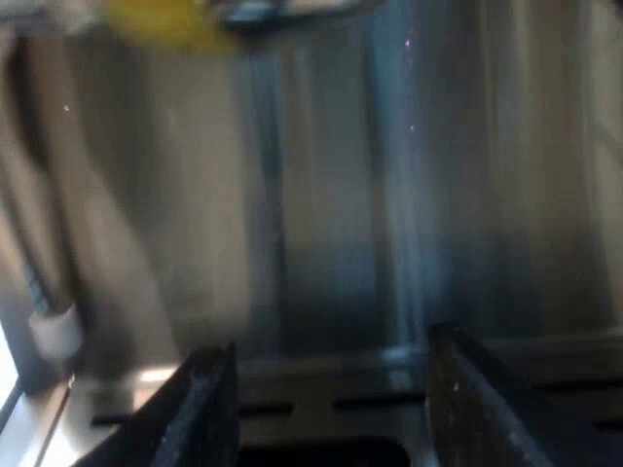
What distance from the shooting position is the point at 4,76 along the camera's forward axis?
22.6 cm

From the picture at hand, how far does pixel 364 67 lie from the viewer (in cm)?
22.0
